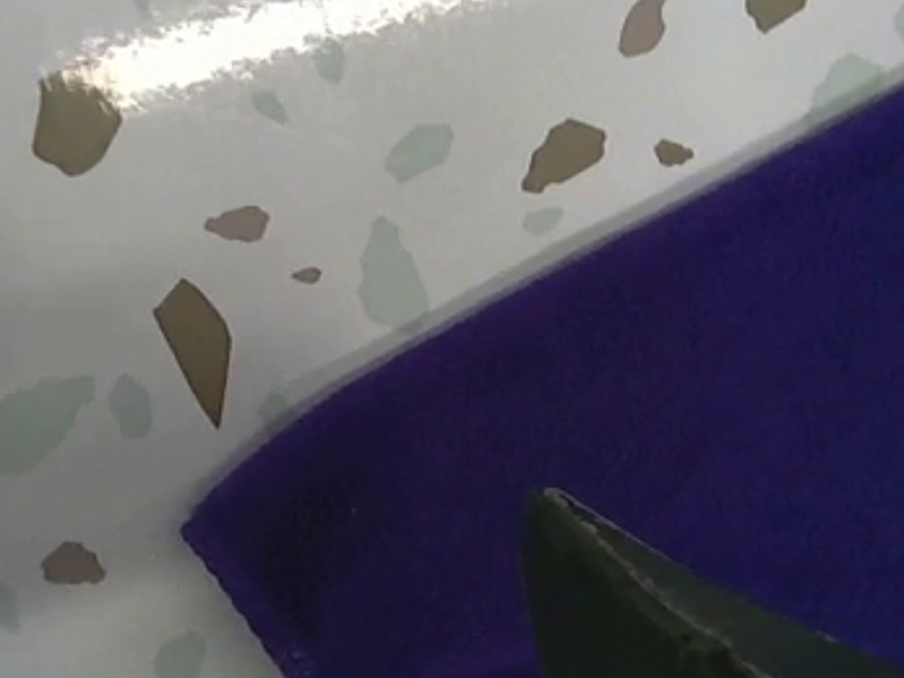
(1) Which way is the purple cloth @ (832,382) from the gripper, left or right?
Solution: Right.
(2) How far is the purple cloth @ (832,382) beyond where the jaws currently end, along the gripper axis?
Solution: Approx. 5.5 centimetres.
